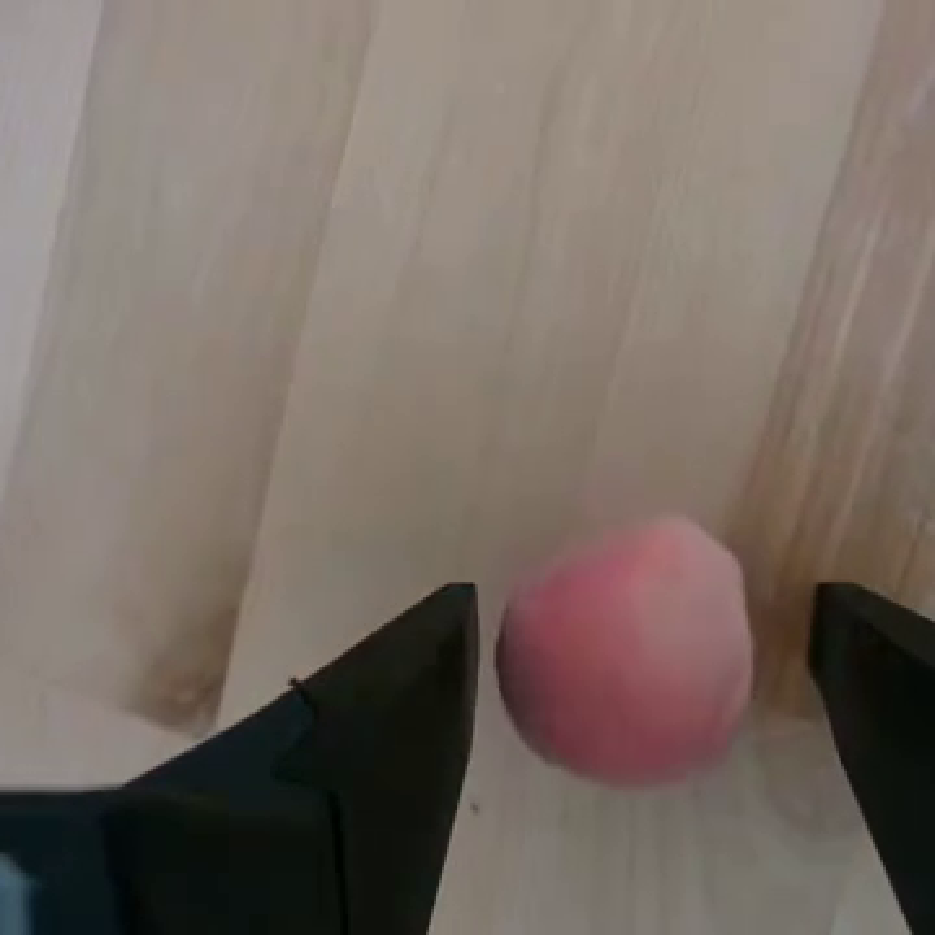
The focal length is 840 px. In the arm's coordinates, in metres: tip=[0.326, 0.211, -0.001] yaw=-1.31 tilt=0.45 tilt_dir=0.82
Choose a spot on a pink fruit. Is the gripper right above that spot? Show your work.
Pink fruit: at (627, 635)
Where the gripper would land: (645, 614)
Gap right in the picture: about -0.001 m
Gap up in the picture: about -0.002 m
Picture right, in the arm's axes = (cos(yaw), sin(yaw)) = (cos(-1.31), sin(-1.31)) = (0.258, -0.966)
Picture up, in the arm's axes = (-sin(yaw), cos(yaw)) = (0.966, 0.258)
Move = gap right * picture right + gap up * picture up = -0.001 * (0.258, -0.966) + (-0.002) * (0.966, 0.258) = (-0.002, 0.000) m
Target = tip + move = (0.326, 0.211) + (-0.002, 0.000) = (0.324, 0.211) m
Distance to move = sqrt((-0.002)^2 + 0.000^2) = 0.002 m
Lined up (within 0.02 m)? 0.002 < 0.02, so yes
